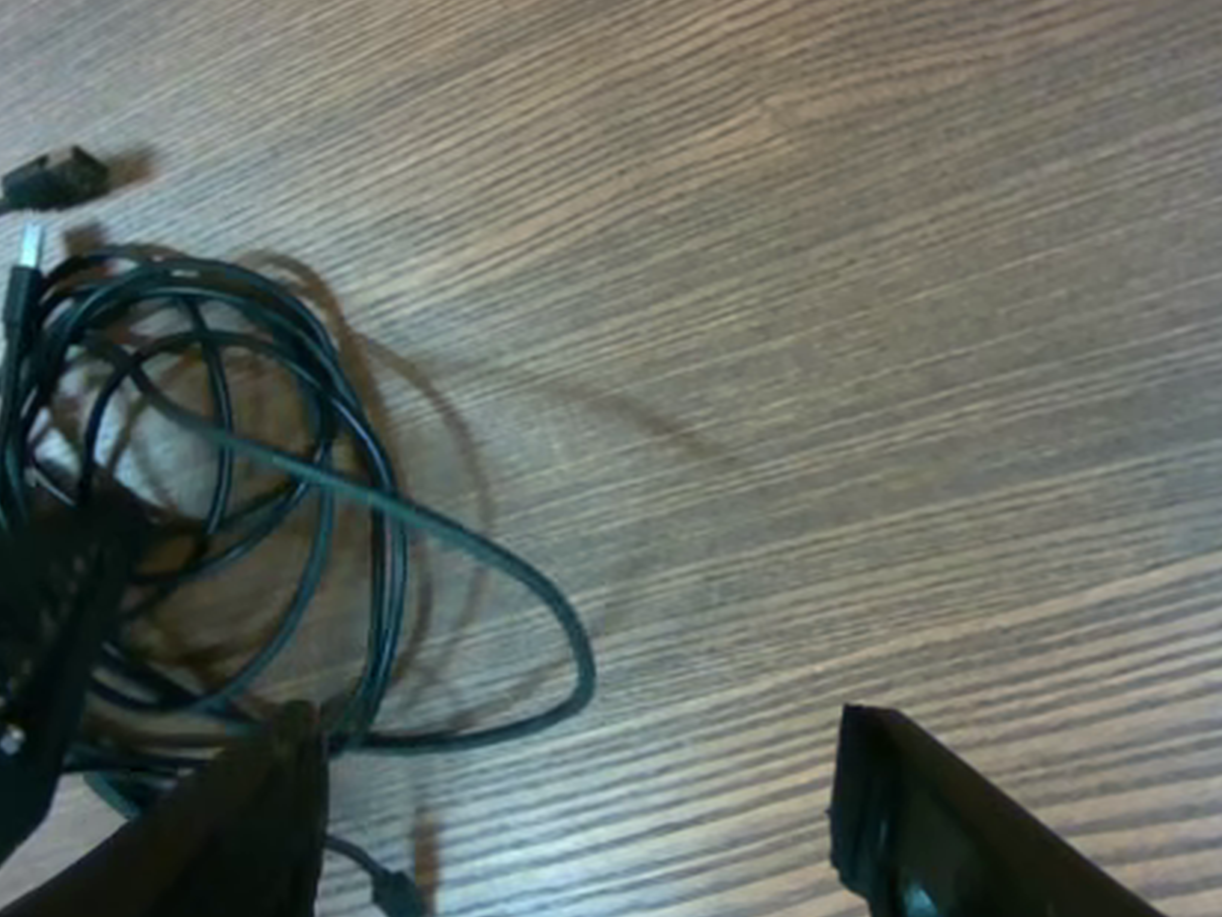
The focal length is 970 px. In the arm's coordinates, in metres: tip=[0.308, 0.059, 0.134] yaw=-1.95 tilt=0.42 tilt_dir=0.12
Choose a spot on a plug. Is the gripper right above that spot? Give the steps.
Plug: at (60, 179)
Where the gripper would land: (722, 509)
Gap right in the picture ≈ -0.187 m
Gap up in the picture ≈ 0.086 m
Picture right, in the arm's axes = (cos(yaw), sin(yaw)) = (cos(-1.95), sin(-1.95)) = (-0.370, -0.929)
Picture up, in the arm's axes = (-sin(yaw), cos(yaw)) = (0.929, -0.370)
Move = gap right × picture right + gap up × picture up = -0.187 × (-0.370, -0.929) + 0.086 × (0.929, -0.370) = (0.149, 0.142) m
Goal = tip + move = (0.308, 0.059) + (0.149, 0.142) = (0.457, 0.201) m
Distance to move = √(0.149² + 0.142²) = 0.206 m
Lined up (within 0.02 m)? 0.206 ≥ 0.02, so no
